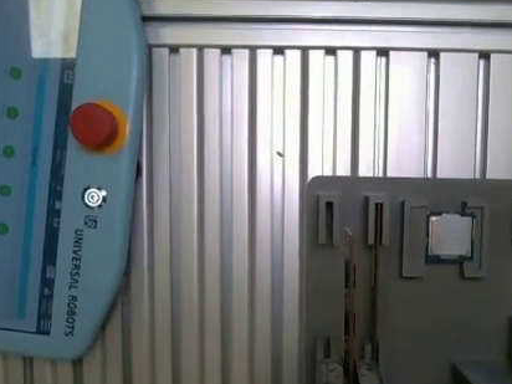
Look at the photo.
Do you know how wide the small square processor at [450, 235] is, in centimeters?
3.4 centimeters
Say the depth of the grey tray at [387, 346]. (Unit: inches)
15.1 inches
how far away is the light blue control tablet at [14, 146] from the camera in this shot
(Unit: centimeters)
34.6 centimeters
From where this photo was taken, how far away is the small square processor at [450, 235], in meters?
0.368 meters
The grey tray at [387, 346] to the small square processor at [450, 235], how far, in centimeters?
9.9 centimeters
